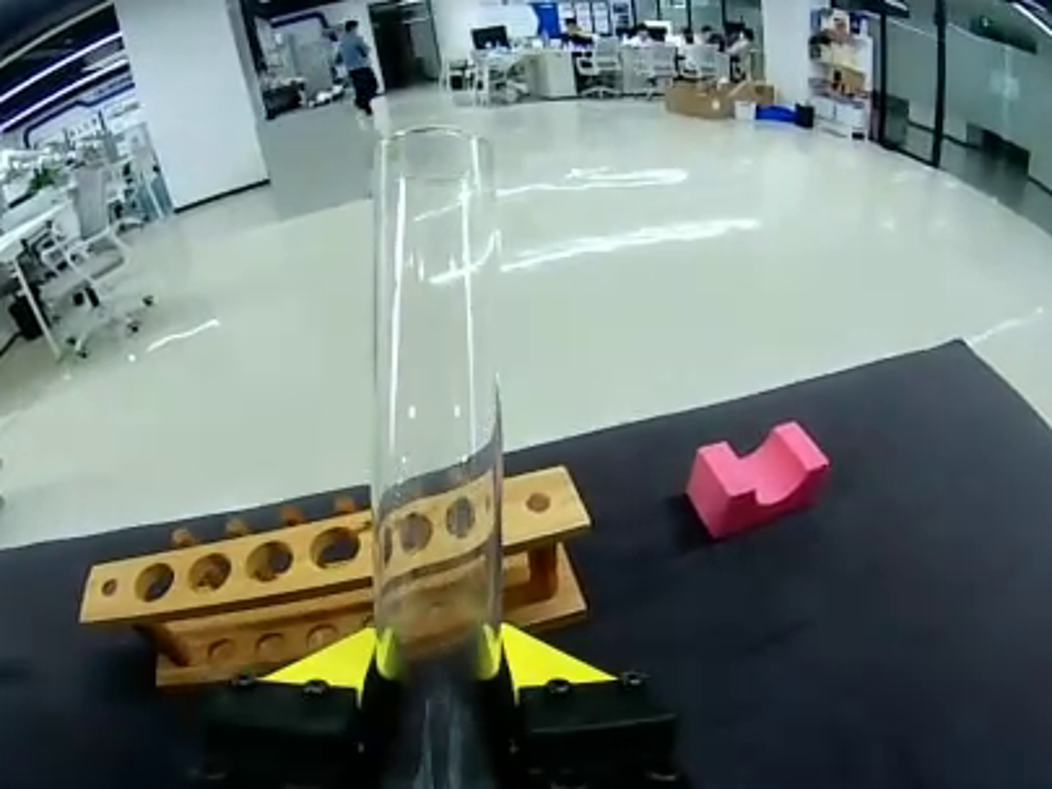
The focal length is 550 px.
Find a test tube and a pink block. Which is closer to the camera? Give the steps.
Test tube: pixel (432, 206), depth ~ 10.9 cm
Pink block: pixel (738, 491), depth ~ 27.1 cm
Depths: 10.9 < 27.1
Closer: test tube
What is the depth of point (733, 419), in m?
0.37
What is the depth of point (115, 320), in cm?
260.1
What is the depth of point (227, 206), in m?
4.19
